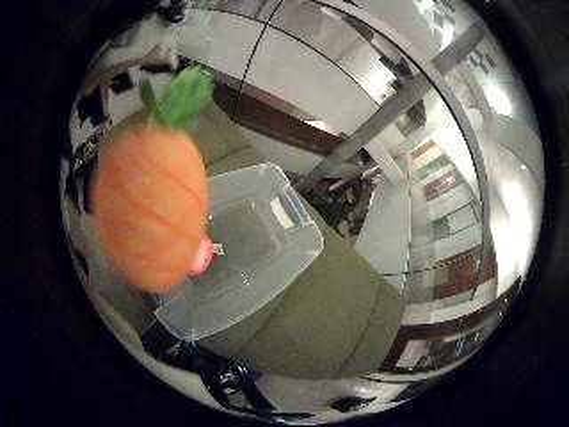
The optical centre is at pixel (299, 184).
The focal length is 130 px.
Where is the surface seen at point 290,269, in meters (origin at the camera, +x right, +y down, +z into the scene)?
(-0.027, 0.224, 0.307)

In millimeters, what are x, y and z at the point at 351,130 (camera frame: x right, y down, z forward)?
(1778, -1844, 4428)

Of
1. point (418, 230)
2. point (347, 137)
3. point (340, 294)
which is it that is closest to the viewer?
point (340, 294)

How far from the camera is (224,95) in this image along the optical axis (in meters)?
2.906

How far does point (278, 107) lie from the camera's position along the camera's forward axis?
151.53 inches

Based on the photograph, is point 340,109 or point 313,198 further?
point 313,198

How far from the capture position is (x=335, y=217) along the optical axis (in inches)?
222.69

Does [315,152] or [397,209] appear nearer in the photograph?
[397,209]

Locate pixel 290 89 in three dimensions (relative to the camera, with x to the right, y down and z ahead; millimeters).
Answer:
(-302, -2640, 3338)

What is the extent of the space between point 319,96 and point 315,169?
3318 millimetres

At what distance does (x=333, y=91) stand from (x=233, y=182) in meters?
4.182

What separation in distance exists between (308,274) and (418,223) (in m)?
3.338

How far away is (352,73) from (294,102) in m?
2.019

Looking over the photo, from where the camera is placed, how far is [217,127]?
0.577 meters

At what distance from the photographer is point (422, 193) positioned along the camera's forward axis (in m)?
3.089

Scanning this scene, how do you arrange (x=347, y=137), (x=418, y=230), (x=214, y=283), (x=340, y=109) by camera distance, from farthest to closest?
(x=347, y=137) > (x=340, y=109) > (x=418, y=230) > (x=214, y=283)

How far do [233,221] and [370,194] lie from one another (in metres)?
6.177

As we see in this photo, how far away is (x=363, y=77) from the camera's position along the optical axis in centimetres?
318.3

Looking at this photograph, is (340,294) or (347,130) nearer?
(340,294)

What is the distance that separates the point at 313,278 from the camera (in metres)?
0.482

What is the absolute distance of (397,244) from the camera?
2.363 m

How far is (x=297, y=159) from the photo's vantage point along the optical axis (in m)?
5.465

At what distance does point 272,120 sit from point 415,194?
514.9 cm
